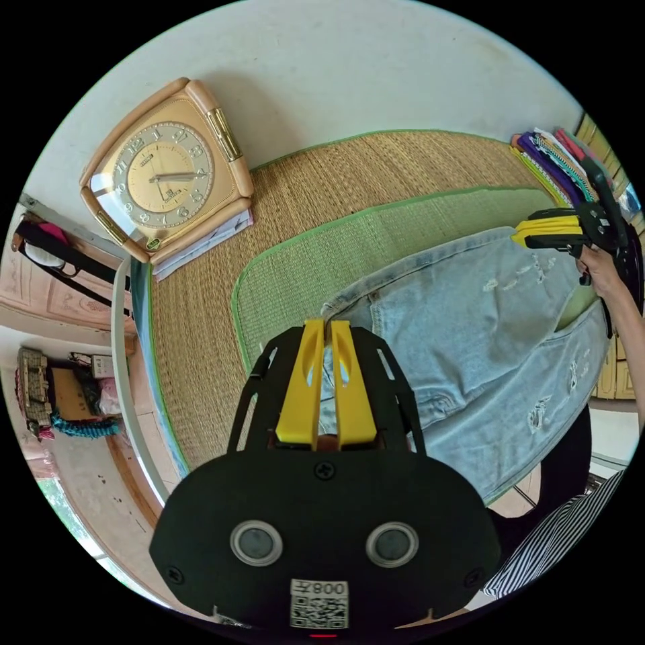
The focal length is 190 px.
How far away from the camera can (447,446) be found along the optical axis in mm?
302

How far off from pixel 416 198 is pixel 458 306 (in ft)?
0.966

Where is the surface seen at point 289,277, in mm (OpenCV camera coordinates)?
(-80, -113, 401)

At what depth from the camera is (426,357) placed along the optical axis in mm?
335

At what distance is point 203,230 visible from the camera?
16.64 inches

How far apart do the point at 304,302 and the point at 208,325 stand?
25.2cm

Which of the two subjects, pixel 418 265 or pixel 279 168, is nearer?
pixel 418 265

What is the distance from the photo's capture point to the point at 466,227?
1.186 feet

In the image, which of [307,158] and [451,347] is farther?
[307,158]

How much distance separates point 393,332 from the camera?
34.4cm

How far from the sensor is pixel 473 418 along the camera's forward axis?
11.94 inches

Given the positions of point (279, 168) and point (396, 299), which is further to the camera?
point (279, 168)

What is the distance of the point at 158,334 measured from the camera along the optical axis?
43.2 cm

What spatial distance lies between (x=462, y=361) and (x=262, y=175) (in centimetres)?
73.2

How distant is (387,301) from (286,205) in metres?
0.357

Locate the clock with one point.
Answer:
(164, 171)

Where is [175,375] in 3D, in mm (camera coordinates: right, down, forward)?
(-414, 126, 410)

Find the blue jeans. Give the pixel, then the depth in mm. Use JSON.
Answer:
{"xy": [470, 350], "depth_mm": 327}

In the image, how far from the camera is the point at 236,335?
0.402 meters
